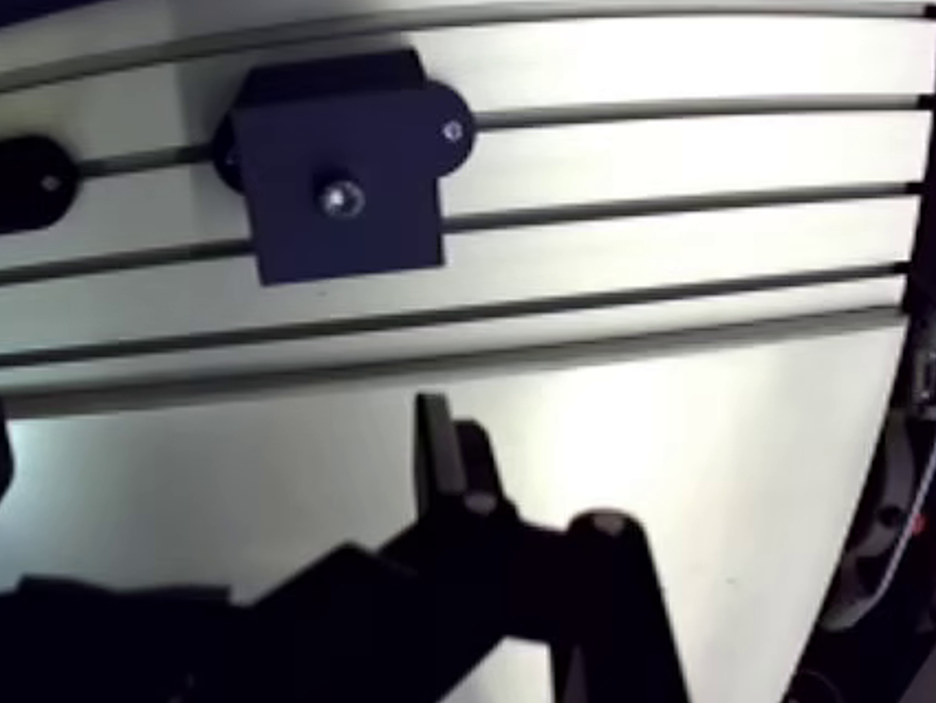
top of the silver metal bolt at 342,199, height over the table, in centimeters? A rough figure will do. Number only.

7

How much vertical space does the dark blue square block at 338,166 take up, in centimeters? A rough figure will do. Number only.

7

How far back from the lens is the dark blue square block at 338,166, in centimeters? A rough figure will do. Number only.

31

